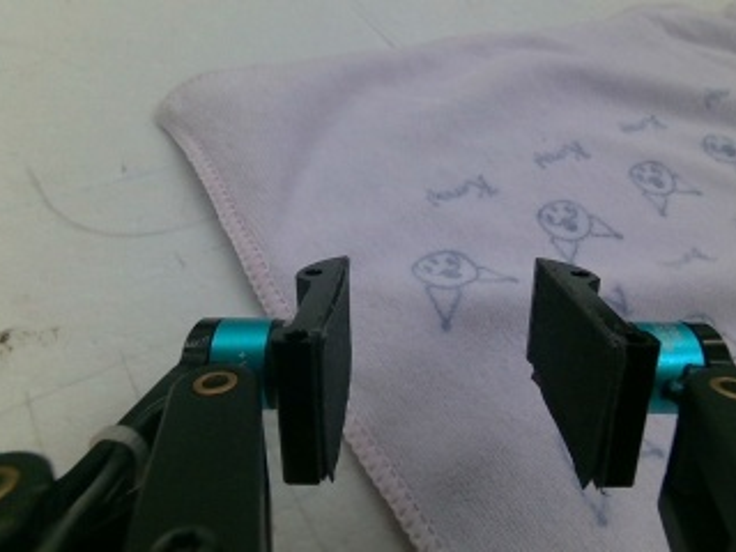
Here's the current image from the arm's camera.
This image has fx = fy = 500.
(1) Work out how far point (371, 403) is from the camera's viewpoint. Answer in centimeters.
Solution: 10.6cm
(2) From this vantage point, how far off is point (74, 178)? Answer in centimeters.
Solution: 14.9cm
(3) I'd like to know which is nearer the camera: point (451, 520) or point (143, 97).
Solution: Point (451, 520)
(4) If you stretched a string from point (451, 520) straight to point (272, 210), how long would it be? Answer in centimeters.
Solution: 9.7cm
(5) At what distance from the camera does point (272, 210) appear? Answer in centimeters.
Solution: 14.9cm
(6) Need depth of point (288, 226) from the camera. Answer in centimeters.
Solution: 14.7cm
(7) How far back from the lens is point (640, 185)? Answer in centimeters.
Solution: 19.1cm
